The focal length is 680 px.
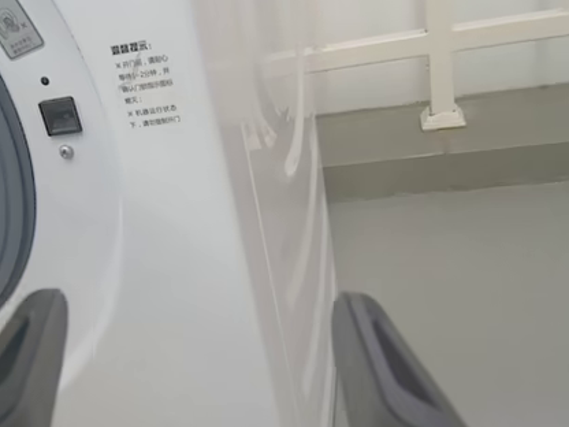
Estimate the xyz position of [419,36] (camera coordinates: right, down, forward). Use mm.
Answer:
(212, -286, 1116)

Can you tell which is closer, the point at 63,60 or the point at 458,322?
the point at 63,60

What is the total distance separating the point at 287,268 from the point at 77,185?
17.9cm

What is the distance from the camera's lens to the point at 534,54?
120.0cm

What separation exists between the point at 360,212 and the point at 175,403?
76.3cm

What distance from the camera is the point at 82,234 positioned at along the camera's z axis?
1.354ft

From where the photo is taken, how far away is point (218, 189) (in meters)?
0.367

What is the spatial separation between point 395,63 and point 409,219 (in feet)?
0.894

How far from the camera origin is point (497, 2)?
1126 millimetres

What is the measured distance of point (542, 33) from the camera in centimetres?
110.1

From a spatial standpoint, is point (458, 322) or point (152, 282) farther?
point (458, 322)

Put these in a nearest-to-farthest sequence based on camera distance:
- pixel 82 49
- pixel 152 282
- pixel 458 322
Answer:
pixel 82 49
pixel 152 282
pixel 458 322

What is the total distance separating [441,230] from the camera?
3.514ft

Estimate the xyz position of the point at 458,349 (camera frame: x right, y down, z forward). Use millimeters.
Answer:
(203, 163, 839)

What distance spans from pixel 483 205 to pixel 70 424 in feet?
2.651

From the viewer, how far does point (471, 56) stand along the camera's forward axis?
3.961ft

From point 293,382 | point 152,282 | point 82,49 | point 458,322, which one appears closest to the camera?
point 82,49

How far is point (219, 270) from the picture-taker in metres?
0.393

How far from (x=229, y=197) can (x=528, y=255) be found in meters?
0.725

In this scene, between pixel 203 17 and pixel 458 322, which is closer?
pixel 203 17

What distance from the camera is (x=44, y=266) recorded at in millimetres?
430

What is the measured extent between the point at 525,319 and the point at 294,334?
452 mm

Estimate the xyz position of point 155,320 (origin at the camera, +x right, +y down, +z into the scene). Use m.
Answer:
(-0.082, 0.069, 0.416)
